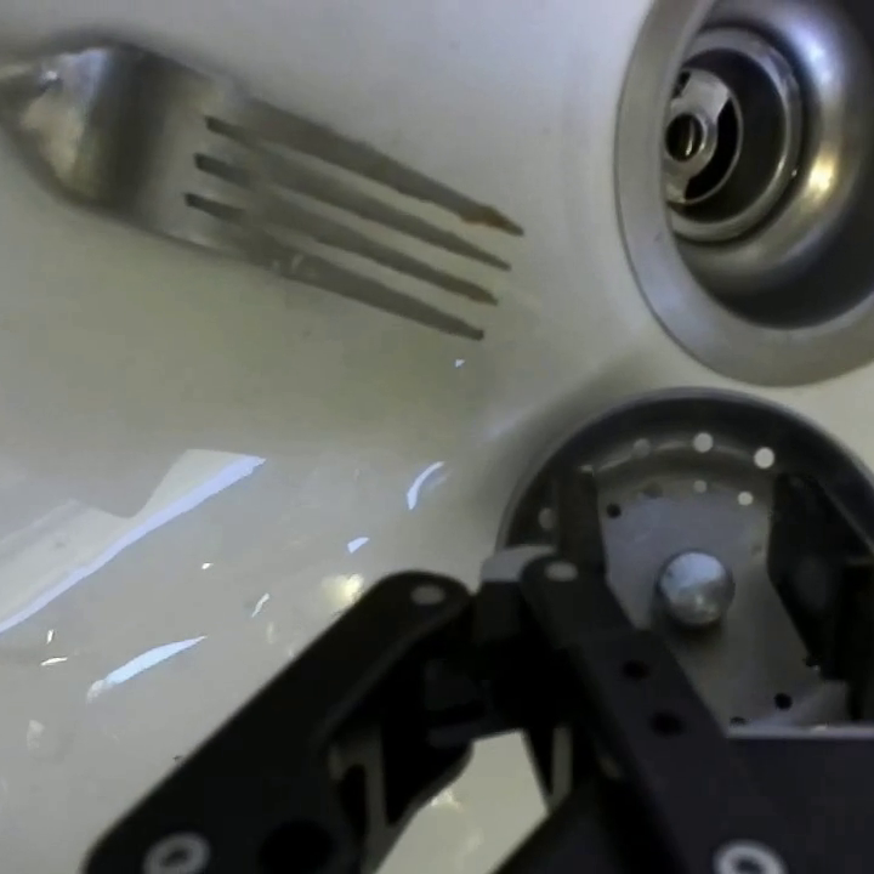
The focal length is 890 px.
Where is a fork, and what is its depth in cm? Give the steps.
Position in the image: (151, 141)
Edge pixels: (96, 209), (154, 52)
Apparent size = sqrt((154 - 96)**2 + (209 - 52)**2) = 167 px
True size ~ 2.6 cm
Depth = focal length * true size / apparent size = 890 * 2.6 / 167 = 13.9 cm
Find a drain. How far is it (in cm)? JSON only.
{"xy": [813, 111], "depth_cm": 21.6}
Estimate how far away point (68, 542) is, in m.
0.16
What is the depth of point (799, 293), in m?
0.23
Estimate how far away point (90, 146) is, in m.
0.14
